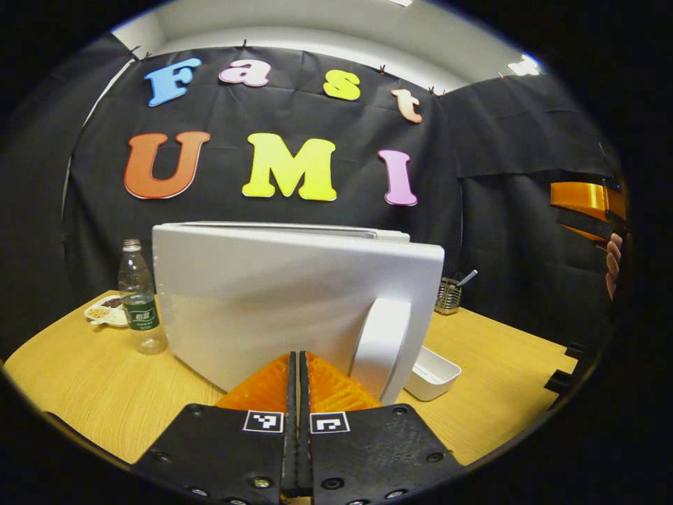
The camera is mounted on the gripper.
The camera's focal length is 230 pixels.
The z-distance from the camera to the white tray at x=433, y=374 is 287 millimetres.
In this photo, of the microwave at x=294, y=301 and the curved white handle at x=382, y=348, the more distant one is the microwave.
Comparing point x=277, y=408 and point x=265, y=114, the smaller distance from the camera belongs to point x=277, y=408.
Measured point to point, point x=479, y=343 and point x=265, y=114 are 1069 millimetres apart.
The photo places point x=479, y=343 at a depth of 395 millimetres.
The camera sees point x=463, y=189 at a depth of 1038 millimetres.
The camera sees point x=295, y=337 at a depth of 147 millimetres.
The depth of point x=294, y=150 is 754 millimetres.
